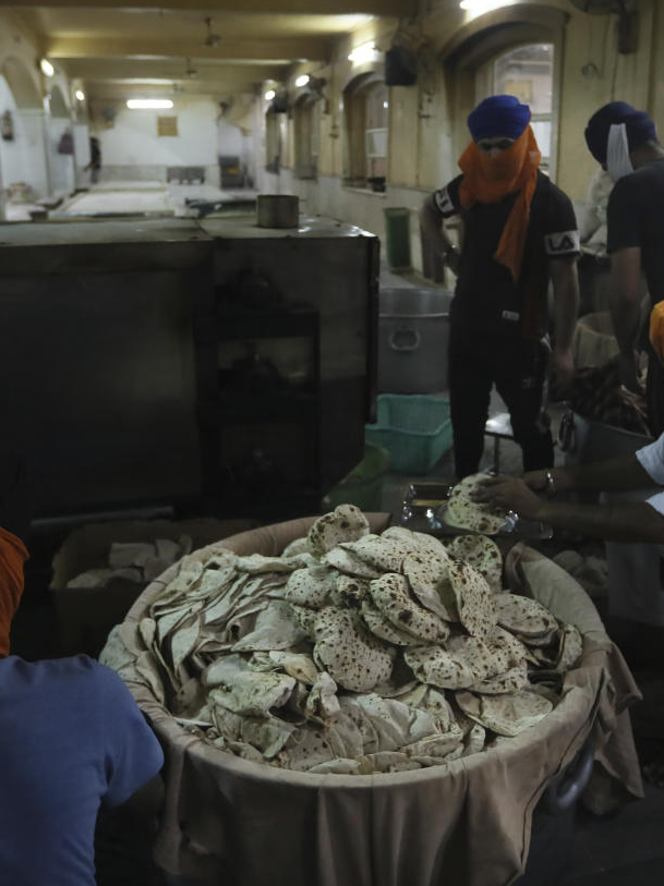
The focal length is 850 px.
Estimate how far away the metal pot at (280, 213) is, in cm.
356.6
